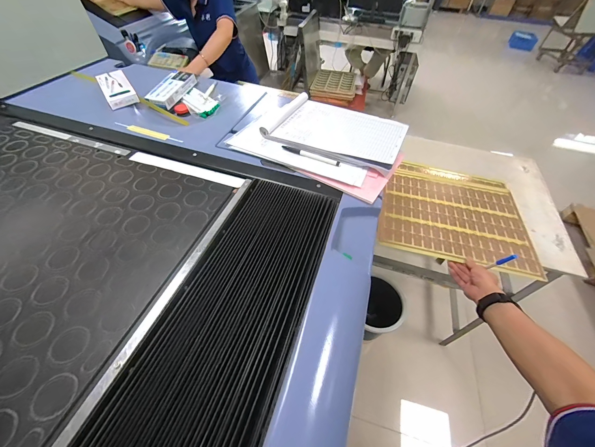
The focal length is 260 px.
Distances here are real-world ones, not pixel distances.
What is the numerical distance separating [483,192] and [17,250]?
1114 millimetres

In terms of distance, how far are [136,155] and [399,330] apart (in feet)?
4.057

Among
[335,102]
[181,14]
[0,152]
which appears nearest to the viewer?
[0,152]

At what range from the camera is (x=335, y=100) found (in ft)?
6.254

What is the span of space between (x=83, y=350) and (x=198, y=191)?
0.282 meters

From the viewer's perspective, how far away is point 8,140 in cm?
54.8

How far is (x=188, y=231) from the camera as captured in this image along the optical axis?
419 millimetres

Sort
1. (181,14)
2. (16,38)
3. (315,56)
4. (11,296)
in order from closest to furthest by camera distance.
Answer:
(11,296) → (16,38) → (181,14) → (315,56)

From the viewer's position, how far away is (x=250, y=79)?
154.9 cm

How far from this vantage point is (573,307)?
1.300 m

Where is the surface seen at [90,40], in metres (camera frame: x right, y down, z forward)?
(-0.652, -0.575, 0.802)

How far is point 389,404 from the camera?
105.2 cm

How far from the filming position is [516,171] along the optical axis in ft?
2.883

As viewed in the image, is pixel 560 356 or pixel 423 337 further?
pixel 423 337

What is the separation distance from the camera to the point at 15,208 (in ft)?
1.407

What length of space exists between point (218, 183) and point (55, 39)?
0.743m

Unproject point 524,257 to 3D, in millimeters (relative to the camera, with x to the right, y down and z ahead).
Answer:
(597, 89, 671)

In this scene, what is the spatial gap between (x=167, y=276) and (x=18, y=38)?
83.2cm

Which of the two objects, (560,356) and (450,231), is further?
(450,231)

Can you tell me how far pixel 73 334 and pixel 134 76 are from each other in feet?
2.319

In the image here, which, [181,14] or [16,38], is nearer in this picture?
[16,38]

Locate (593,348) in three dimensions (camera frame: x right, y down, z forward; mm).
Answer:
(1379, 581, 1187)

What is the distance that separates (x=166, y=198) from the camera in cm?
46.4
